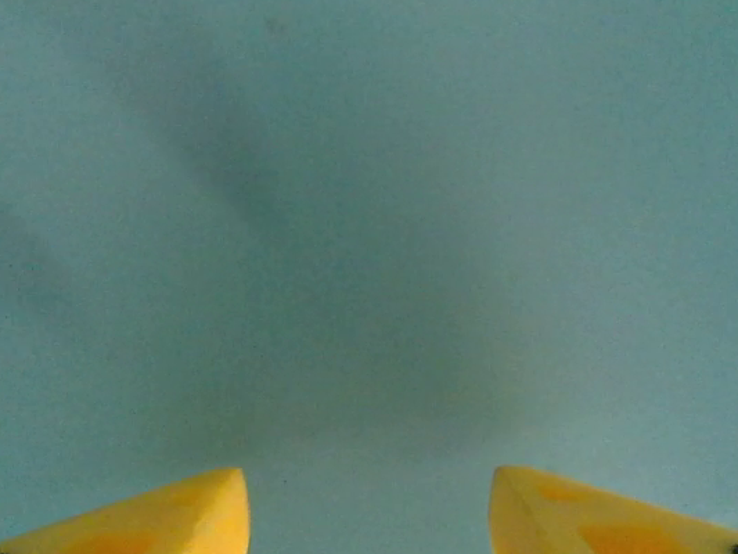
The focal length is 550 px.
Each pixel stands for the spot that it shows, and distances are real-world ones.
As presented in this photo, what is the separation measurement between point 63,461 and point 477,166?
10.2 cm

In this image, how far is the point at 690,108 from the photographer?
3.85 inches

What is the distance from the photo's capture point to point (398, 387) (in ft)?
0.36

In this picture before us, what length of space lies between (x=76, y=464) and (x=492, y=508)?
8.4 centimetres

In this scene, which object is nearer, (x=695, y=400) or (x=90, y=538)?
(x=90, y=538)

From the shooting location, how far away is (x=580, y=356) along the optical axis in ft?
0.36

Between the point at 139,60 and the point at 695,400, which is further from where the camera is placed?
the point at 695,400

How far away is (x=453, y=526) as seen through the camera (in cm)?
12.1

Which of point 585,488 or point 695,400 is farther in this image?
point 695,400

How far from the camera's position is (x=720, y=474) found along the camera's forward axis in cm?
12.1

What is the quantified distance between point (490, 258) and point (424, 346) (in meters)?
0.02

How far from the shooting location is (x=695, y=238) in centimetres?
10.5

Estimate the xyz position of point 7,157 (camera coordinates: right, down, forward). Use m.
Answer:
(-0.063, -0.021, 0.093)

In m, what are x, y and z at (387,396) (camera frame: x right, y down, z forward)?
(0.004, 0.024, 0.110)

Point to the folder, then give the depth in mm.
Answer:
[359, 209], 99 mm

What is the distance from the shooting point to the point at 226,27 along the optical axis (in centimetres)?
8.9

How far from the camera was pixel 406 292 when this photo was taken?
0.10 m
